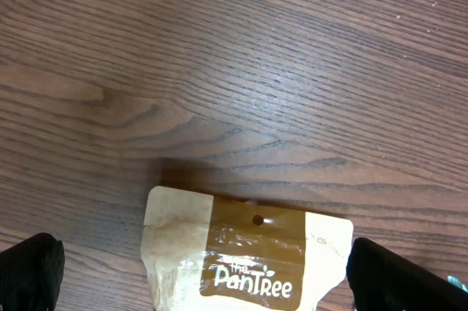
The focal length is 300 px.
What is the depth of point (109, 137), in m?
0.217
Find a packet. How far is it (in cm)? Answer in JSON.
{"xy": [239, 256], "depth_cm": 19.5}
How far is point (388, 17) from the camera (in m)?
0.210
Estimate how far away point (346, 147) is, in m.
0.225
